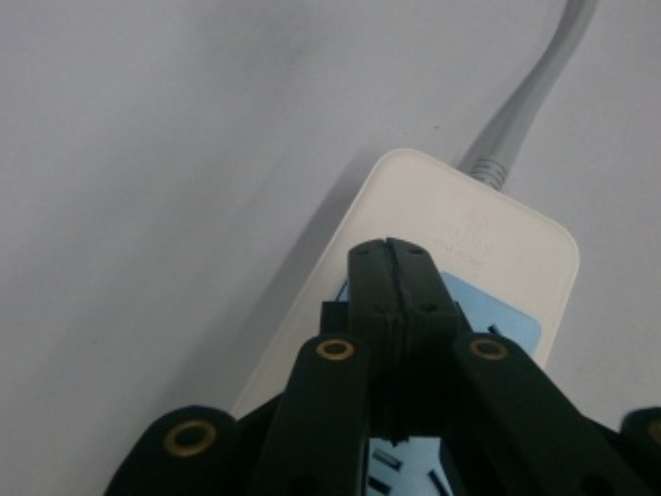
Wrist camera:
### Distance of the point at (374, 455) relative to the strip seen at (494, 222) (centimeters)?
I get 7.7 cm.

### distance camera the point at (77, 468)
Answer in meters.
0.137 m from the camera.

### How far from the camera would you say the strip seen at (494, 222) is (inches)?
I'd say 5.4 in.

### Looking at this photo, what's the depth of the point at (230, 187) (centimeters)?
It's 16.9 cm away.

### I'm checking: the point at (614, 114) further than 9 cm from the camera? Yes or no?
yes

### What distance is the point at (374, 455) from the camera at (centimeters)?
I'd say 11.5 cm.

